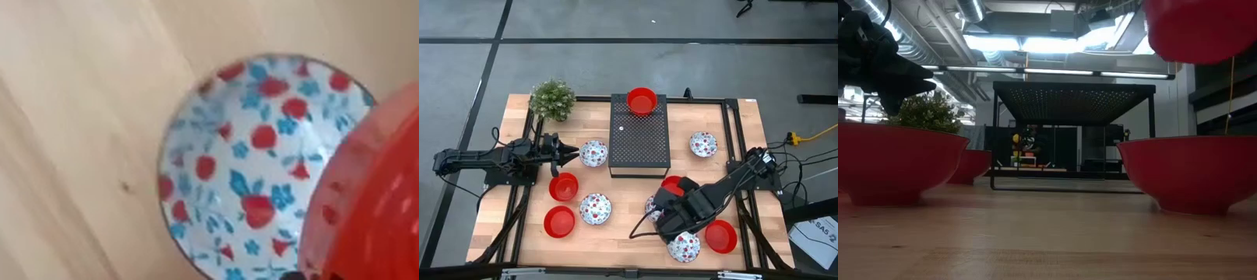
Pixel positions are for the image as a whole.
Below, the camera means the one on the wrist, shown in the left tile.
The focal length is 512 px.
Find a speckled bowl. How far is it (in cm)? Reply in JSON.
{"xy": [250, 168], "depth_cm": 29.1}
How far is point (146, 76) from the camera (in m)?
0.290
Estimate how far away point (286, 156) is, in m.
0.292
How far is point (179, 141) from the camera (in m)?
0.249
